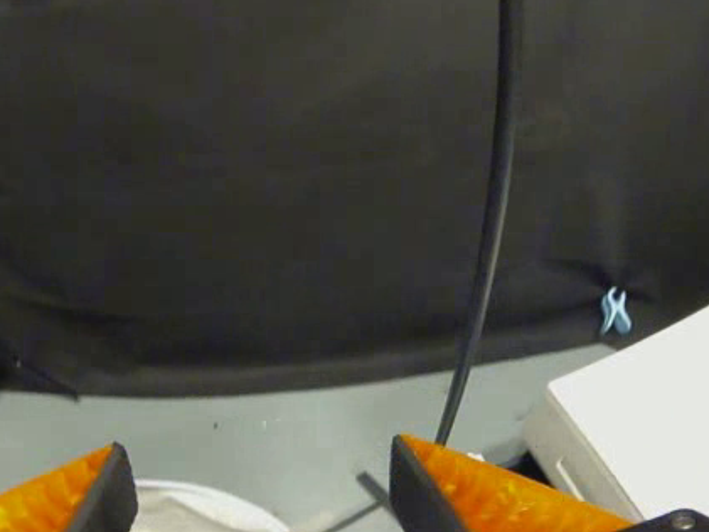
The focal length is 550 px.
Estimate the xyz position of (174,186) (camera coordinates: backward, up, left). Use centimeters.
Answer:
(-85.2, 15.0, 30.0)

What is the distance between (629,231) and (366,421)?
822 mm

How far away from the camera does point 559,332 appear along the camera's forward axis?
53.56 inches

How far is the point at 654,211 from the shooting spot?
1179 mm

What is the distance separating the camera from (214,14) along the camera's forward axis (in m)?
0.67

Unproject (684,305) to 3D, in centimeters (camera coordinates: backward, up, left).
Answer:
(-147.2, -17.5, -106.2)

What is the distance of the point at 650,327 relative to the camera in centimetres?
138.4

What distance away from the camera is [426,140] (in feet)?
2.93

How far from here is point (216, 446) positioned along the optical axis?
45.67 inches

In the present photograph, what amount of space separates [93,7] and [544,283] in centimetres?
114.2

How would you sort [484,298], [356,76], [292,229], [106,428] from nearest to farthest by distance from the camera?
1. [484,298]
2. [356,76]
3. [292,229]
4. [106,428]

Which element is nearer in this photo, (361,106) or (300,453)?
(361,106)

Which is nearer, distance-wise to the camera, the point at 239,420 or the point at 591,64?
the point at 591,64

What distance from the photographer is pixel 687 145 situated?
1068 mm

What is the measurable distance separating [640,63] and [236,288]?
0.97 meters

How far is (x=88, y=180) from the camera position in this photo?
0.81 metres

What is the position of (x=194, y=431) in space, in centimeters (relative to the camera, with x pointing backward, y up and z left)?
(-118.3, -45.7, 35.9)

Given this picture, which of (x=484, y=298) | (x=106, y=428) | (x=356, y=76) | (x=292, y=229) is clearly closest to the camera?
(x=484, y=298)

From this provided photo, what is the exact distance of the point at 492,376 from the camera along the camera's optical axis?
1367 millimetres

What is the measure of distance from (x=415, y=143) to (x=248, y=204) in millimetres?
313

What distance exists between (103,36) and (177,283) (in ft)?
1.82
